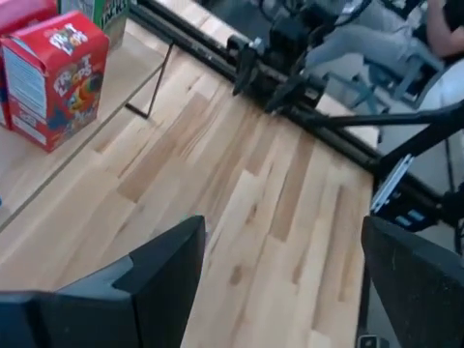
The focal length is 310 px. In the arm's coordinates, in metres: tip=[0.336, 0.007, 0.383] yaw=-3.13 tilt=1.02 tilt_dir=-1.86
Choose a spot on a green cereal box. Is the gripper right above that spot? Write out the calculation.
Green cereal box: pixel (109, 17)
Spot straight below the gripper: (133, 347)
Offset right in the image ~ -0.126 m
Offset up in the image ~ 0.311 m
Image right, in the arm's axes = (cos(yaw), sin(yaw)) = (cos(-3.13), sin(-3.13)) = (-1.000, -0.012)
Image up, in the arm's axes = (-sin(yaw), cos(yaw)) = (0.012, -1.000)
Move = offset right * image right + offset up * image up = -0.126 * (-1.000, -0.012) + 0.311 * (0.012, -1.000) = (0.130, -0.309) m
Goal = tip + move = (0.336, 0.007) + (0.130, -0.309) = (0.466, -0.302) m
Distance to move = sqrt(0.130**2 + (-0.309)**2) = 0.335 m
Lined up (within 0.02 m)? 0.335 >= 0.02, so no
